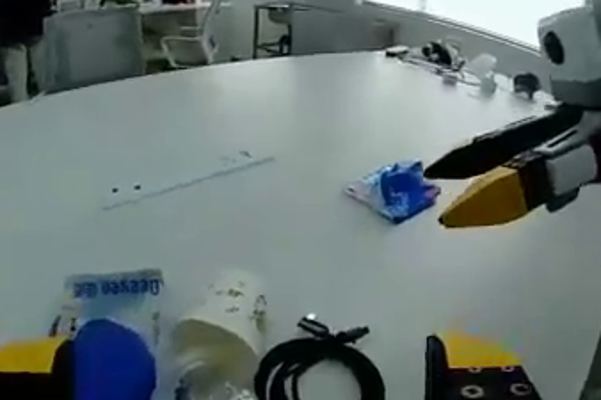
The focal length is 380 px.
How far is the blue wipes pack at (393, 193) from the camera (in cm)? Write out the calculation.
True size ≈ 8.2 cm
Edges: (381, 169), (408, 220)
Size in pixels = sqrt((408 - 381)^2 + (220 - 169)^2) = 58 px
Depth = focal length * true size / size in pixels = 380 * 8.2 / 58 = 53.7 cm
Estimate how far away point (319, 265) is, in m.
0.411
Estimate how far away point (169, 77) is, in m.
1.052
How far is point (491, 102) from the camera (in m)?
1.092
